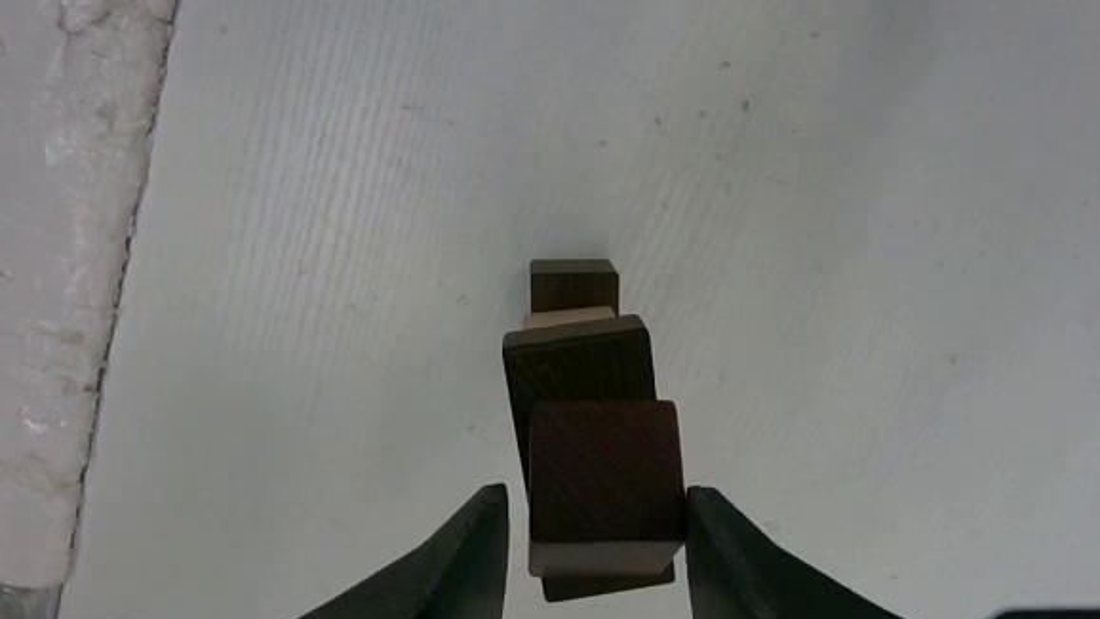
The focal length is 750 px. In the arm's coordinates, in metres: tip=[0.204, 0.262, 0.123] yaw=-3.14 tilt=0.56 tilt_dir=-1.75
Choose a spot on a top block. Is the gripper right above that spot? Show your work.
Top block: at (604, 471)
Going straight down, the gripper lands at: (602, 483)
Error right in the picture ≈ 0.000 m
Error up in the picture ≈ 0.005 m
Picture right, in the arm's axes = (cos(yaw), sin(yaw)) = (cos(-3.14), sin(-3.14)) = (-1.000, -0.002)
Picture up, in the arm's axes = (-sin(yaw), cos(yaw)) = (0.002, -1.000)
Move = error right × picture right + error up × picture up = 0.000 × (-1.000, -0.002) + 0.005 × (0.002, -1.000) = (0.000, -0.005) m
Target = tip + move = (0.204, 0.262) + (0.000, -0.005) = (0.204, 0.257) m
Distance to move = √(0.000² + (-0.005)²) = 0.005 m
Lined up (within 0.02 m)? 0.005 < 0.02, so yes
